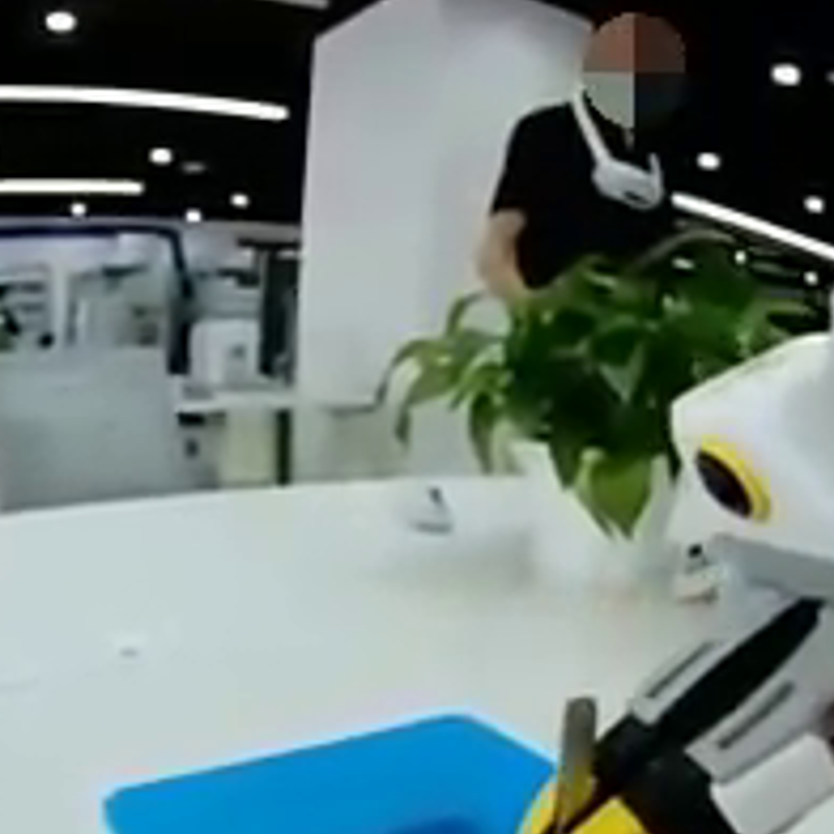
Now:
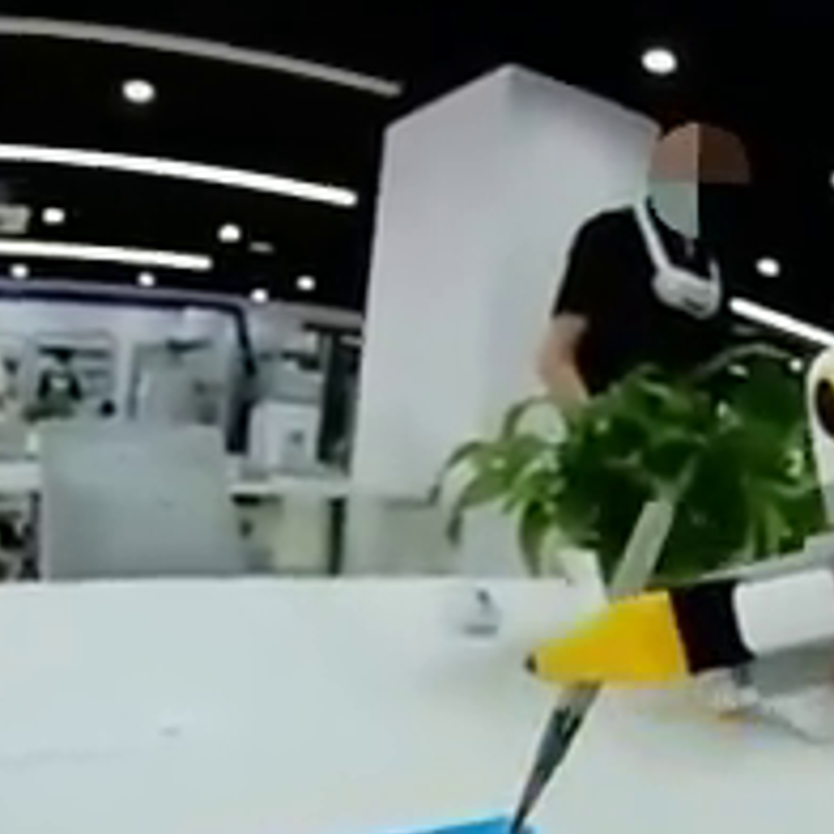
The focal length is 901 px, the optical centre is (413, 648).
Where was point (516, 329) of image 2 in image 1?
[455, 228]
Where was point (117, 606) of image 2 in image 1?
[68, 533]
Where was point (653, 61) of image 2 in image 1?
out of view
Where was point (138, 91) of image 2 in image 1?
[61, 22]
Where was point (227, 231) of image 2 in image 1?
[158, 155]
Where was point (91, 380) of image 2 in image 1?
[28, 314]
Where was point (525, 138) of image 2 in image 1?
[457, 41]
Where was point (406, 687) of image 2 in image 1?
[364, 591]
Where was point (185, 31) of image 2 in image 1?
out of view
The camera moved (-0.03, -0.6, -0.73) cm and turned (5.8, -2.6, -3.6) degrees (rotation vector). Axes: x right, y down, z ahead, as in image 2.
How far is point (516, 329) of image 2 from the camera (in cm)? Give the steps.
In image 1: (455, 228)
Lens distortion: too large to triangulate
Depth by eye ≈ 296.3 cm
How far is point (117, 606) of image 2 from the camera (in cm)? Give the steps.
In image 1: (68, 533)
Lens distortion: too large to triangulate
Depth by eye ≈ 97.2 cm
